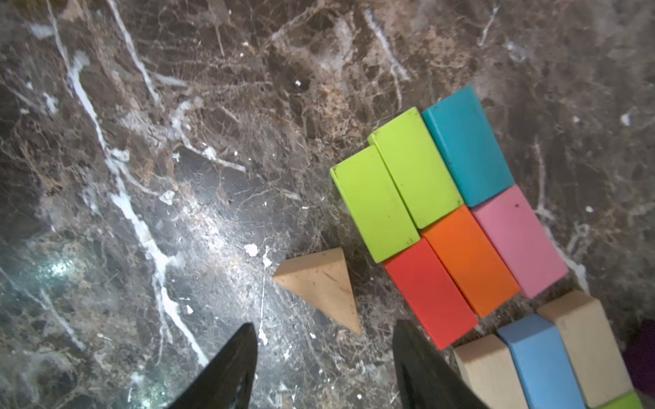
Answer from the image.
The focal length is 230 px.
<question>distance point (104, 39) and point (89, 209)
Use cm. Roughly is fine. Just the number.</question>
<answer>10</answer>
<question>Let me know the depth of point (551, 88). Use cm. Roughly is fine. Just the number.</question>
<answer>14</answer>
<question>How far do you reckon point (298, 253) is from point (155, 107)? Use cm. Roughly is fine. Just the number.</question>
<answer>13</answer>
